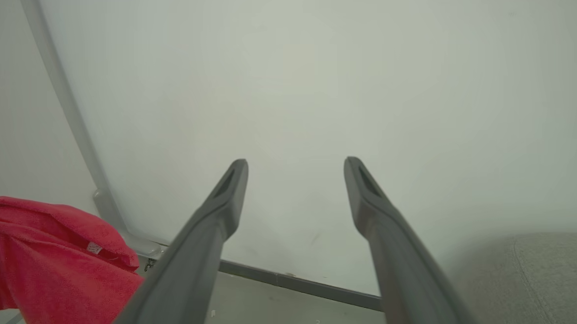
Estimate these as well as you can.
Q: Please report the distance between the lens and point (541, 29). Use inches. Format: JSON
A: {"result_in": 10.7}
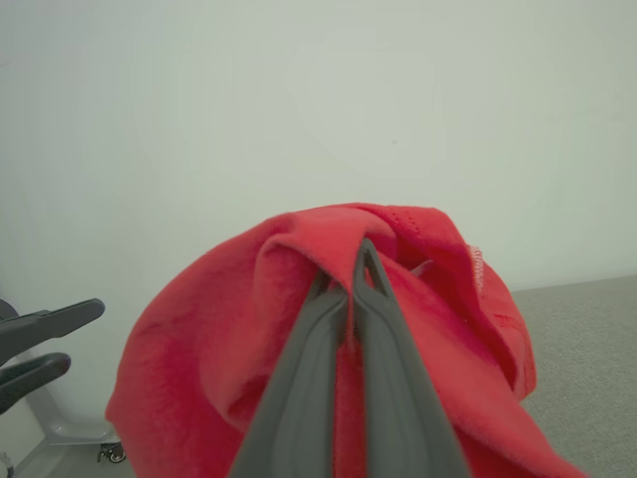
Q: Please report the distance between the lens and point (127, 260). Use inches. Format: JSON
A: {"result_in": 25.1}
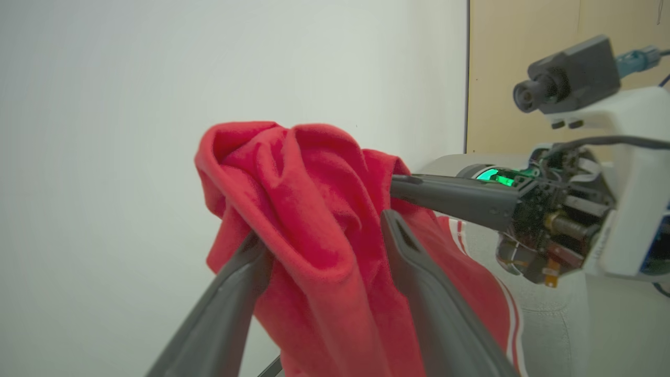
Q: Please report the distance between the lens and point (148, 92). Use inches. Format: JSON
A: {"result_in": 15.8}
